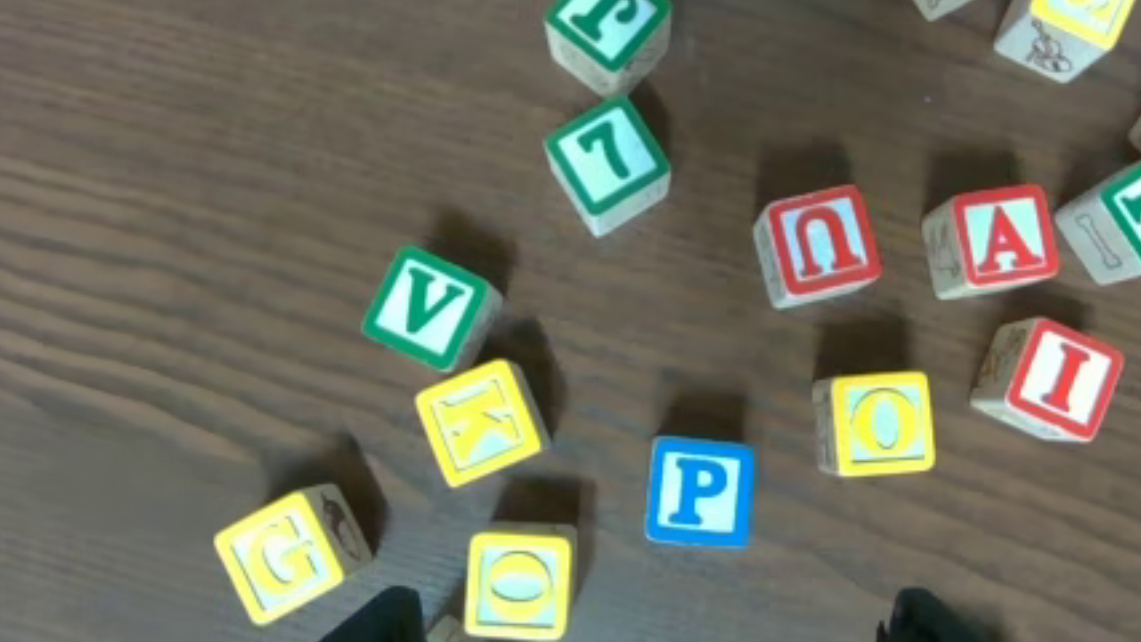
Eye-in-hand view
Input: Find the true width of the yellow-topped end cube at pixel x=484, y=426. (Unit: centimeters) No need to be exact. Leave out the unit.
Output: 3
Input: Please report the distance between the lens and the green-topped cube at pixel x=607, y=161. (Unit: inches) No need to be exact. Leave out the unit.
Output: 10
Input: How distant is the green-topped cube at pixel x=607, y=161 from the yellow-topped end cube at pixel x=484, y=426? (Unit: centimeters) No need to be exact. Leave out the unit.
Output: 9
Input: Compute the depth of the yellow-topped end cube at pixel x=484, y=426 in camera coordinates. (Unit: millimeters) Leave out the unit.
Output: 258
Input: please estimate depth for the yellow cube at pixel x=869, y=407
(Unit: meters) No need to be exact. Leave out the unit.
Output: 0.26
